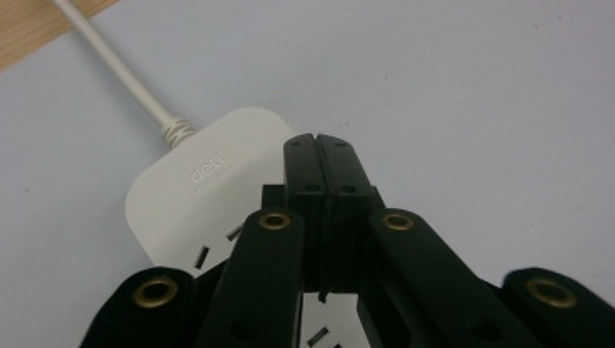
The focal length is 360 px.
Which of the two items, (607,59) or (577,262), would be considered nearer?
(577,262)

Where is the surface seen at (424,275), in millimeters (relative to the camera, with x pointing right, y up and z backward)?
(20, -18, -64)

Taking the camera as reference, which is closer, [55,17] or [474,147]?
[474,147]

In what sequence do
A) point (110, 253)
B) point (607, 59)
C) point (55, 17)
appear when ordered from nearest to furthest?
point (110, 253), point (607, 59), point (55, 17)

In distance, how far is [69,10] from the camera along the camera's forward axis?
181 millimetres

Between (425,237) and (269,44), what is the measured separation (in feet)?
0.49

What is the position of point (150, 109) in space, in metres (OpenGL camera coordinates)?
(-0.068, 0.028, -0.155)

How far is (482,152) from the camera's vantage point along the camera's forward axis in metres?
0.17

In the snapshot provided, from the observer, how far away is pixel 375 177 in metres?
0.17

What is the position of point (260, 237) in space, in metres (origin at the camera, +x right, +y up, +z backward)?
(-0.009, -0.013, -0.072)

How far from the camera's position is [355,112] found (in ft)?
0.59

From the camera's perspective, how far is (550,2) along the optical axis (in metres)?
0.21

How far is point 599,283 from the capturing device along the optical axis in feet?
0.50

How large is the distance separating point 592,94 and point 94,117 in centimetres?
24.7

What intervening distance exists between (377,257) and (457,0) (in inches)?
7.33

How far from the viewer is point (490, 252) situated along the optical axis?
15.6 cm

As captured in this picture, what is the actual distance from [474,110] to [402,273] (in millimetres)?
142

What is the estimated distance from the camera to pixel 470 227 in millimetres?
160

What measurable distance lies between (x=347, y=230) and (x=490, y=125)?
12.7 cm

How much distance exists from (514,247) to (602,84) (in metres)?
0.10

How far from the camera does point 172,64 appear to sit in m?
0.19

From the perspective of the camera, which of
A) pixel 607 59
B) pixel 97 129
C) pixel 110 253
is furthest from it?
pixel 607 59
